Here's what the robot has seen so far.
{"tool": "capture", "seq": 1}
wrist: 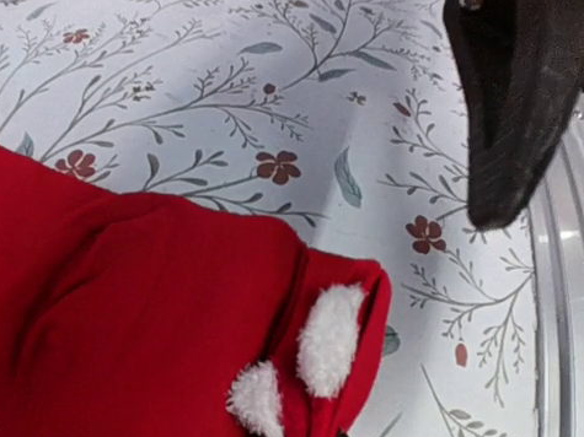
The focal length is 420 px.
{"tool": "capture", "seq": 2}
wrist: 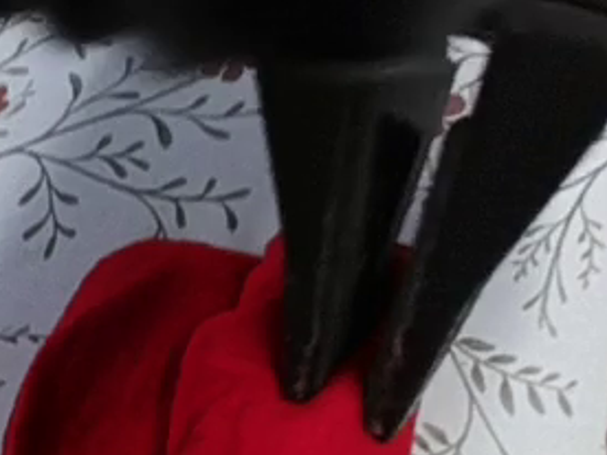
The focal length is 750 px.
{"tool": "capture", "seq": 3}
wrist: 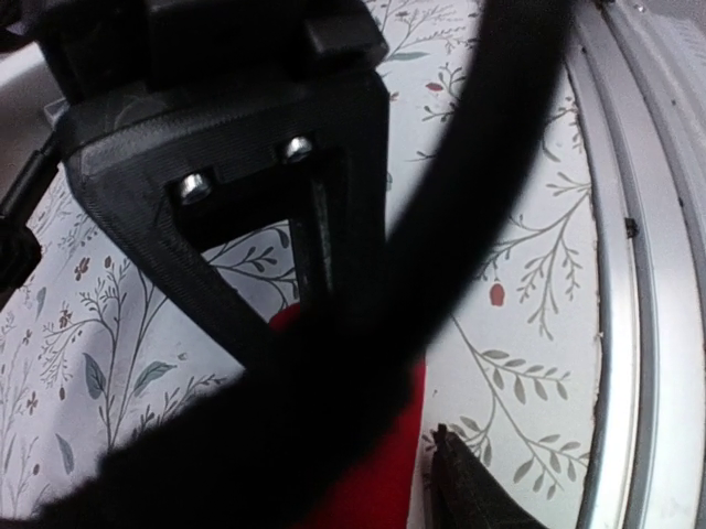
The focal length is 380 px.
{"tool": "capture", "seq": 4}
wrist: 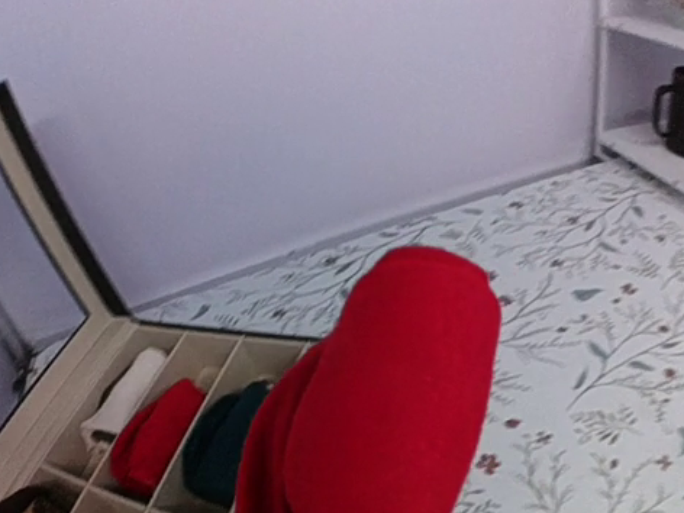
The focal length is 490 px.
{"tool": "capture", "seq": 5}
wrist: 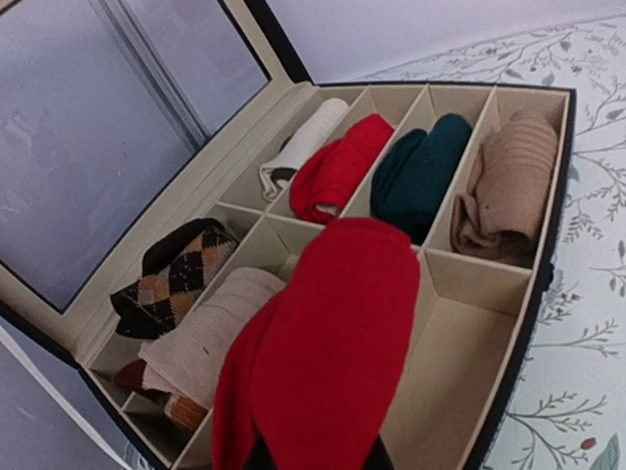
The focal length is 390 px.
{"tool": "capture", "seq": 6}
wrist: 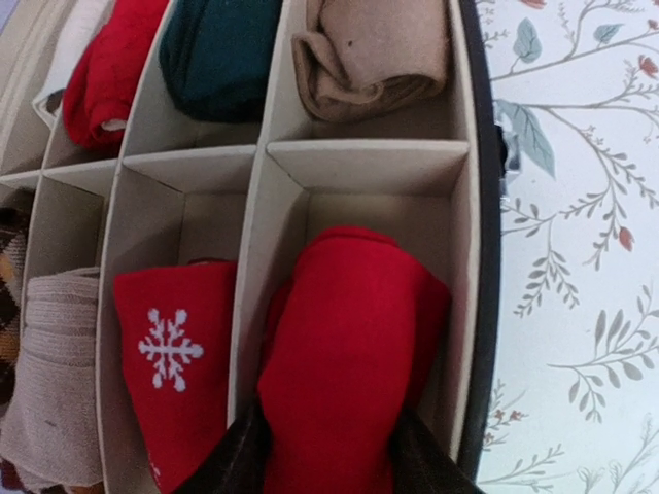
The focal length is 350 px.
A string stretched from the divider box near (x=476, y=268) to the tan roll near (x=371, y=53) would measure 7.2 cm.
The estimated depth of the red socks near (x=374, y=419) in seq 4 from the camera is 7.4 cm.
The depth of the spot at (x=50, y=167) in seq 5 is 24.8 cm.
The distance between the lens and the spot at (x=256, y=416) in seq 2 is 12.4 cm.
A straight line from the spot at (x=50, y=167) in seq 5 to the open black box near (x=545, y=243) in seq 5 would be 33.2 cm long.
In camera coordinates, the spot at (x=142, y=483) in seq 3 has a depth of 11.4 cm.
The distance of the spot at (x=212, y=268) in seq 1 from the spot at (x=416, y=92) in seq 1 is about 16.7 cm.
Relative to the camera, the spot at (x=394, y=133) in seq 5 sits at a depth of 26.7 cm.
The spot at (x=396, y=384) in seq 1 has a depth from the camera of 11.8 cm.
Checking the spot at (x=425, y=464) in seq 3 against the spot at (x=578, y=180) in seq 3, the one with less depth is the spot at (x=425, y=464) in seq 3.
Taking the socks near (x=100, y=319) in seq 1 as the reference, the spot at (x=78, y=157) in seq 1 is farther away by 3.9 cm.
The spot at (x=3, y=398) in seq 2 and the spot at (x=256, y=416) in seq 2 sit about 7.0 cm from each other.
